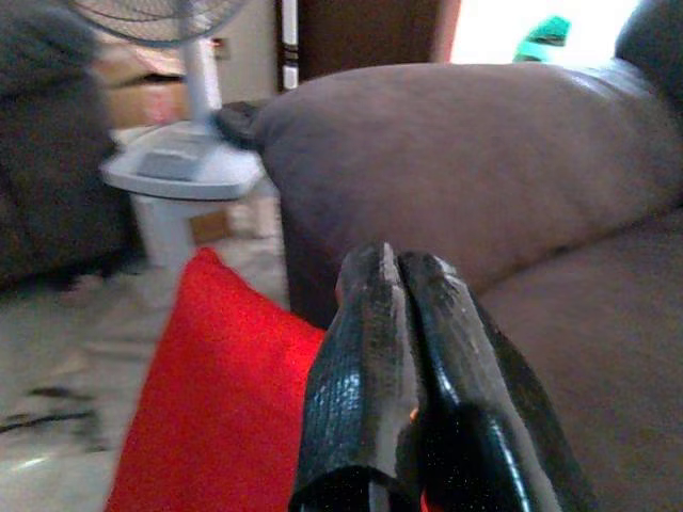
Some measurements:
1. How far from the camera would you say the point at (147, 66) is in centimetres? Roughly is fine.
About 91 centimeters.
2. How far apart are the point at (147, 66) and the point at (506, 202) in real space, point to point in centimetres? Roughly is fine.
About 85 centimeters.
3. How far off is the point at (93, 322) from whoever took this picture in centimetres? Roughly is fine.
About 87 centimeters.
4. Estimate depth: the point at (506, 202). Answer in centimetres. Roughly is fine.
About 36 centimeters.
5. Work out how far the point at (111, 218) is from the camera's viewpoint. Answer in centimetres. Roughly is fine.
About 90 centimeters.
